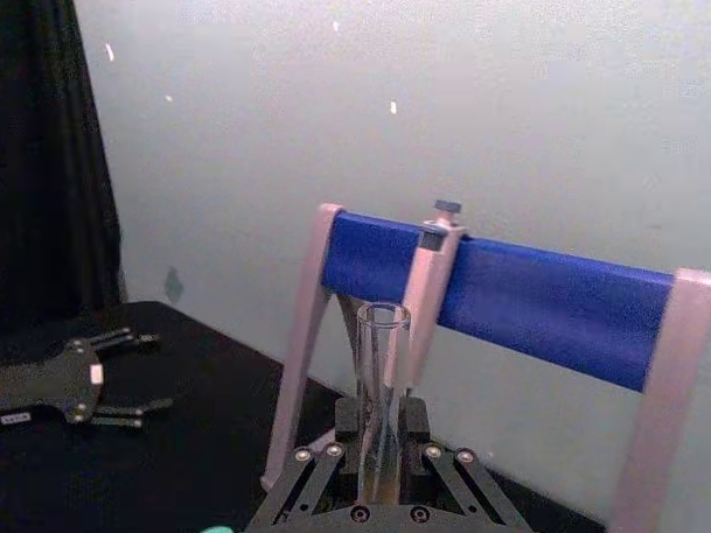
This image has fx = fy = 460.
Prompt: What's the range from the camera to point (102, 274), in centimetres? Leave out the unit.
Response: 94.6

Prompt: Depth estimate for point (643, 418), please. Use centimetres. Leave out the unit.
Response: 24.9

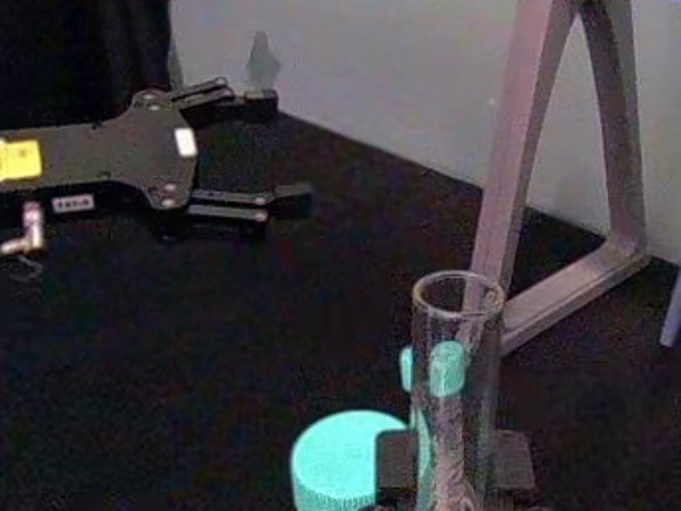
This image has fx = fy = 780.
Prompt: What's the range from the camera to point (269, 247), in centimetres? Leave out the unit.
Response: 58.0

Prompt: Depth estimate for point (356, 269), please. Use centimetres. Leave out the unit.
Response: 54.5

